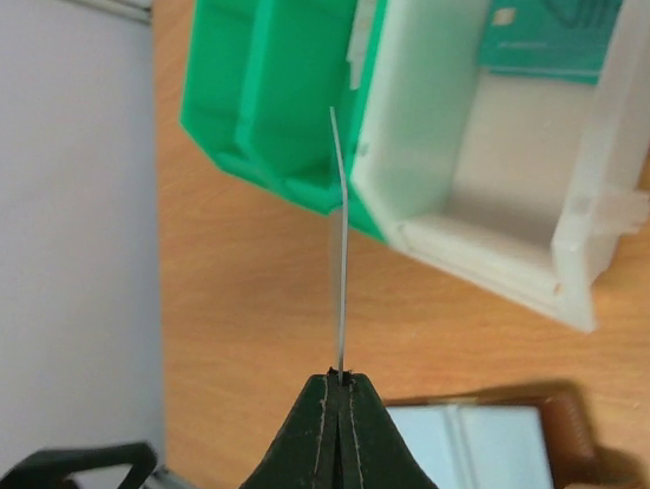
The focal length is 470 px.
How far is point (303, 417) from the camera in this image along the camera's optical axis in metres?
0.073

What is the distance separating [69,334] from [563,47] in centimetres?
67.9

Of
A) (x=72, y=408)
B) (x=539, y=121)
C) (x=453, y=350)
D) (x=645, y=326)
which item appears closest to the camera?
(x=645, y=326)

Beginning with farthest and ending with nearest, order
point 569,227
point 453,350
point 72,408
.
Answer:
point 72,408 → point 453,350 → point 569,227

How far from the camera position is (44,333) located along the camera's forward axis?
0.636 meters

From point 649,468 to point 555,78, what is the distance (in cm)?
19.5

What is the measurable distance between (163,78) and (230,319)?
0.376 m

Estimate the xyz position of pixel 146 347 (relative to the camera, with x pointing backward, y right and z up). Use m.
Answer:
(-0.720, -0.274, -0.159)

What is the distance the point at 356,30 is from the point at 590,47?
175 millimetres

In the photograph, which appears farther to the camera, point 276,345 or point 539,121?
point 276,345

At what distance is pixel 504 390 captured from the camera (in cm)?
26.6

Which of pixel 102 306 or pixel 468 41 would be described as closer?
pixel 468 41

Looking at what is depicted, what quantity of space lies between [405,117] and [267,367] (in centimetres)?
29.9

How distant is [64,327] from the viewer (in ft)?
2.139

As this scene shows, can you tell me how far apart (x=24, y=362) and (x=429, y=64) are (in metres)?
0.640

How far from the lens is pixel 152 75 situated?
0.762 m

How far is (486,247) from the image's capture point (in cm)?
22.7

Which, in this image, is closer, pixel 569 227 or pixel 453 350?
pixel 569 227

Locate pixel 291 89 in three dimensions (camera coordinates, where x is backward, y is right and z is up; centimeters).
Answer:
(-33.5, -2.4, 11.3)

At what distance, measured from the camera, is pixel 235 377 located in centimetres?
50.2

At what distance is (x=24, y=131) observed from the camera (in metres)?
0.639

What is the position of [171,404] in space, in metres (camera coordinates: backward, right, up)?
(-0.635, -0.207, -0.216)

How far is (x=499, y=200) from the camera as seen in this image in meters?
0.266
